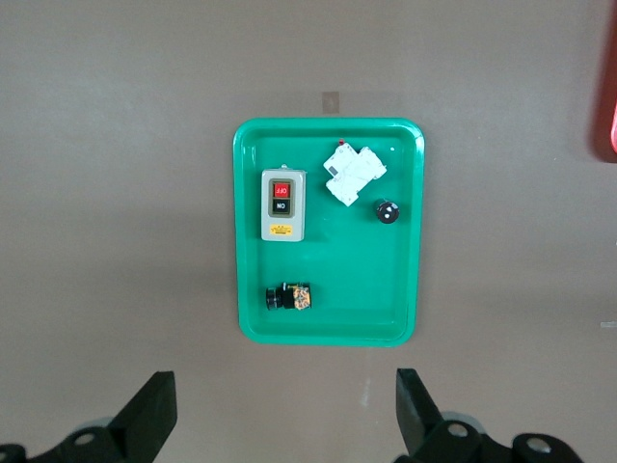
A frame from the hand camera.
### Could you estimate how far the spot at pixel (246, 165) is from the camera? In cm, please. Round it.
Looks like 53 centimeters.

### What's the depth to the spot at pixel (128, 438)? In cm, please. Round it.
Depth: 11 centimeters.

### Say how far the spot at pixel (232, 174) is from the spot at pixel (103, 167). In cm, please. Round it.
It's about 20 centimeters.

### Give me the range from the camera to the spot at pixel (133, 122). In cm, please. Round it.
Estimated at 55 centimeters.

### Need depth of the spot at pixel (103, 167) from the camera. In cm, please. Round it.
Roughly 56 centimeters.

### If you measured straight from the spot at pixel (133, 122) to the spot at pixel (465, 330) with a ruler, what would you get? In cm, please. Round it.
About 59 centimeters apart.

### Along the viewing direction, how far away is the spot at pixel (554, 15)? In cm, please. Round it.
Roughly 49 centimeters from the viewpoint.

